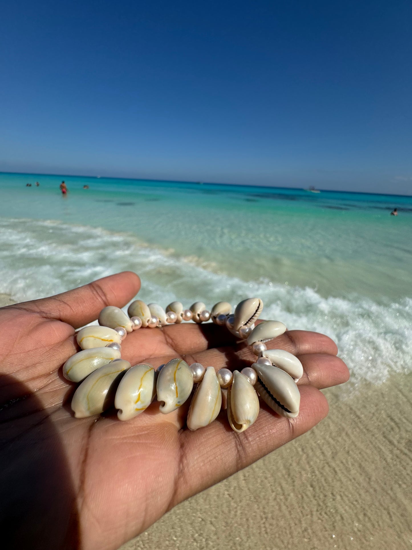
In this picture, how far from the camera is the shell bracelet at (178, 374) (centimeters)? 10.4
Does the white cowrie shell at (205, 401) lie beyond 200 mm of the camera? nope
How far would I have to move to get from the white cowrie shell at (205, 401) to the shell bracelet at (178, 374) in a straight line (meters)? 0.012
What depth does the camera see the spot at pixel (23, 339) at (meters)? 0.117
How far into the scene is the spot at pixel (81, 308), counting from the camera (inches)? 5.8
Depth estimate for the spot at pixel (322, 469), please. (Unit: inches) 4.6
